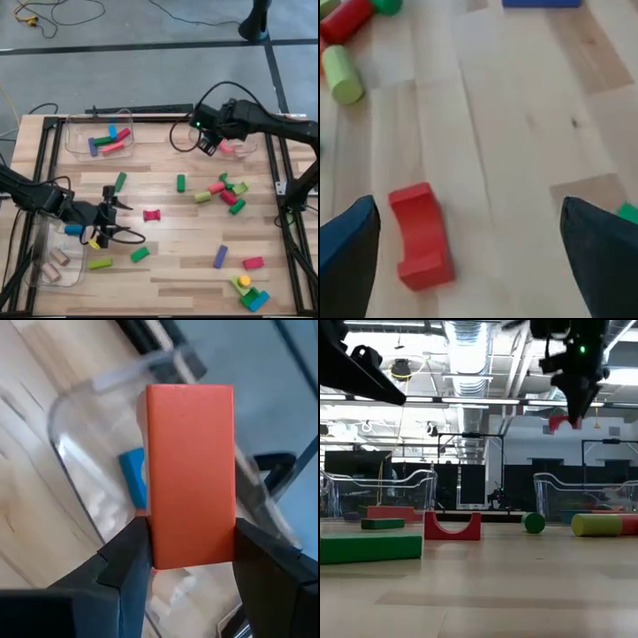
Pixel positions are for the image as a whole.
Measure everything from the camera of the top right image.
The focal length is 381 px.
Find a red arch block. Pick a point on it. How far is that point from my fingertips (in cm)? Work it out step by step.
Where the fingertips would meet: pixel (470, 219), depth ≈ 11.0 cm
Red arch block: pixel (421, 235), depth ≈ 25.4 cm
Forward = object depth − fingertip depth = 25.4 − 11.0 = 14.4 cm
Right of the fingertips ≈ -1.9 cm
Down from the fingertips ≈ 3.6 cm
Total distance = √(forward² + right² + down²) = √(14.4² + (-1.9)² + 3.6²) = 15.0 cm
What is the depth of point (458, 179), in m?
0.29
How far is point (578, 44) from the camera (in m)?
0.34
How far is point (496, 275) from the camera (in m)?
0.24
